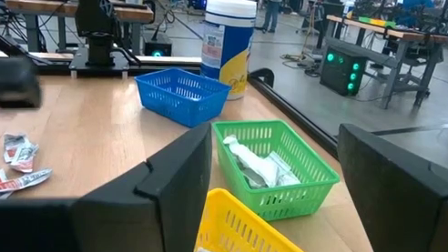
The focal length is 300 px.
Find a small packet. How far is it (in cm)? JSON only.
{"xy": [31, 178], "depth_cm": 34.7}
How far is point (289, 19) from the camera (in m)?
4.75
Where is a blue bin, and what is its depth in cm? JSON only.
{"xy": [187, 105], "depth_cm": 51.3}
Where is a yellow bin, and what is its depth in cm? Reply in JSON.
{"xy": [236, 232], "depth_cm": 26.9}
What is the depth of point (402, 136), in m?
2.35
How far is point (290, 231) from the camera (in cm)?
34.2
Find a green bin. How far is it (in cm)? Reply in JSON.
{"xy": [278, 203], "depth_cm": 33.6}
